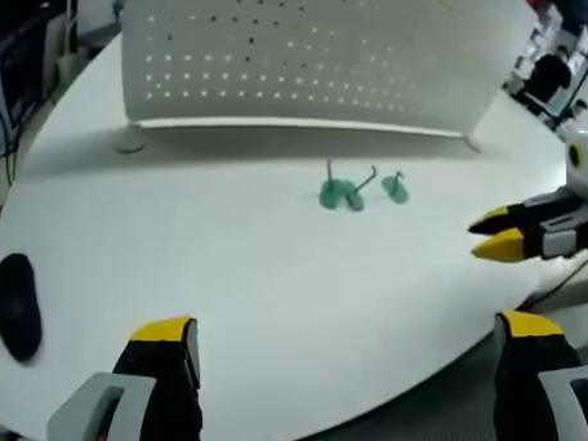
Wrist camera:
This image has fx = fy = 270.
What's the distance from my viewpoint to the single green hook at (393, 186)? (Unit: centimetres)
35.2 centimetres

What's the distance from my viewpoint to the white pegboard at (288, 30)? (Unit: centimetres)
28.0 centimetres

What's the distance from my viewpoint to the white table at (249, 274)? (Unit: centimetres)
24.5 centimetres

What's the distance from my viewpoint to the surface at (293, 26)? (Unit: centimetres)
27.7 centimetres

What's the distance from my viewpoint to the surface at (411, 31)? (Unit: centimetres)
30.6 centimetres

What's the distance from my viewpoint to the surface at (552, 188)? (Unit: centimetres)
53.1 centimetres

